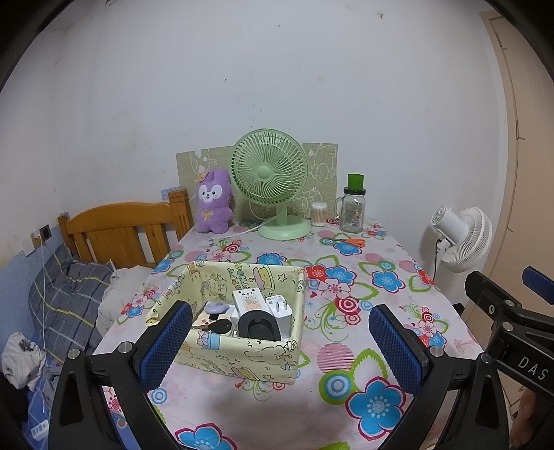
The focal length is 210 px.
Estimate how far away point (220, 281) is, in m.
0.364
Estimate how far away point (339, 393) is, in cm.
22.5
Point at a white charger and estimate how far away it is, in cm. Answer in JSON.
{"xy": [280, 306], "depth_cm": 30.6}
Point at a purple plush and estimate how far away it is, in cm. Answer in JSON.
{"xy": [212, 201], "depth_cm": 68.6}
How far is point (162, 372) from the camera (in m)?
0.068
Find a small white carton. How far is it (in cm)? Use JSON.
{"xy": [248, 301], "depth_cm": 31.7}
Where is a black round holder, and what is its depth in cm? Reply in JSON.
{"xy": [260, 327], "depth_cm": 27.0}
